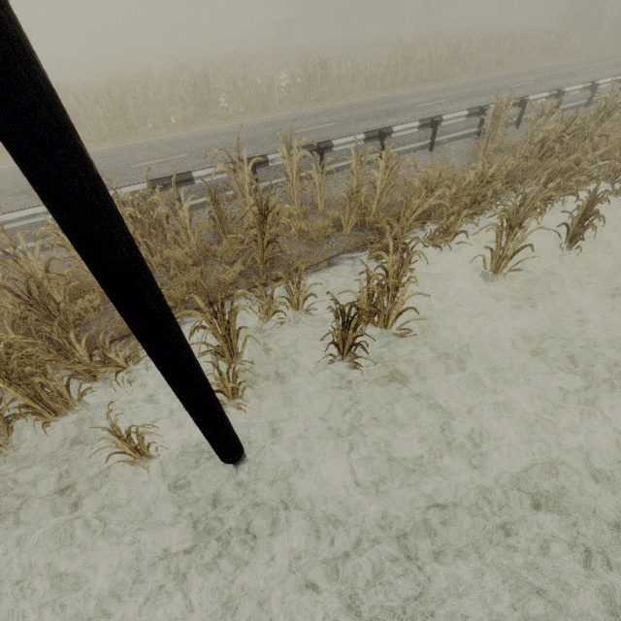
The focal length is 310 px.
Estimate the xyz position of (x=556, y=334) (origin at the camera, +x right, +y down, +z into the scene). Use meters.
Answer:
(4.30, 0.42, 5.42)

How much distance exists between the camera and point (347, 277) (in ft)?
21.2

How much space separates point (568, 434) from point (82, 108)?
1946 centimetres

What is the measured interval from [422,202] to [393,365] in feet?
11.0

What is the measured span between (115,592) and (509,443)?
190 inches

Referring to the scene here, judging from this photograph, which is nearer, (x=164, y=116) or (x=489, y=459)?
(x=489, y=459)

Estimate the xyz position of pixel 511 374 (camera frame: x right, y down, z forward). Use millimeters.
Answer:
(3169, 1000, 4887)

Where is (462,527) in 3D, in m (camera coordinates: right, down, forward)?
(1.68, 2.41, 3.45)

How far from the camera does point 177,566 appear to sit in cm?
329

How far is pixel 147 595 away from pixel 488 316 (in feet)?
20.6

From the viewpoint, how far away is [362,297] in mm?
4309

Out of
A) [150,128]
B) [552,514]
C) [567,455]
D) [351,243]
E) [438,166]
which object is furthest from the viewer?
[150,128]

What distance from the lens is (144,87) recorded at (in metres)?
14.2

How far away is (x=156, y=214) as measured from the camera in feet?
18.7

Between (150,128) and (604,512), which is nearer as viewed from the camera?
(604,512)

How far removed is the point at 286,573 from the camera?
3.21 meters

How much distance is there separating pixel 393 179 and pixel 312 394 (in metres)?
4.55

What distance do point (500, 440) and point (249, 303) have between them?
445 centimetres

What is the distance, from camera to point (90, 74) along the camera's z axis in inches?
1228

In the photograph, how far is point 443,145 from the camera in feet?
34.1

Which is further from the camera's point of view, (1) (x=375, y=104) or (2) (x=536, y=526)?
(1) (x=375, y=104)

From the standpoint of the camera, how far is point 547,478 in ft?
12.4

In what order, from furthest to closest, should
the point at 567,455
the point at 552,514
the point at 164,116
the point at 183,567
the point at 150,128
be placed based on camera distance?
1. the point at 164,116
2. the point at 150,128
3. the point at 567,455
4. the point at 552,514
5. the point at 183,567
